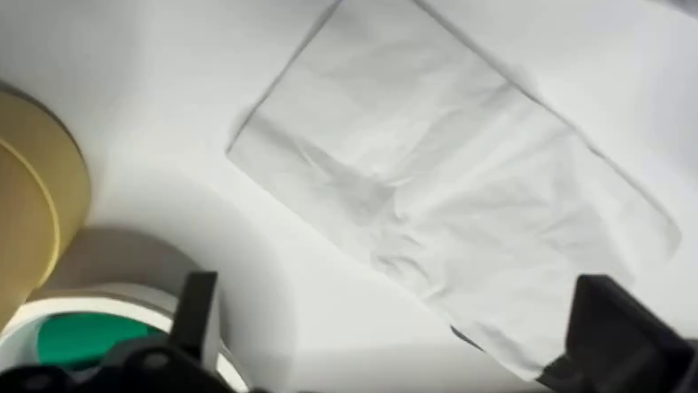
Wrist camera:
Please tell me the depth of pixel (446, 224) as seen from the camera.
about 33.6 cm
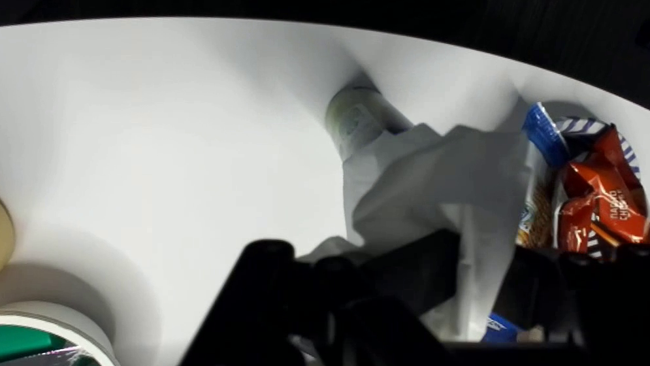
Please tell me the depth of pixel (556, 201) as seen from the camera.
about 32.0 cm
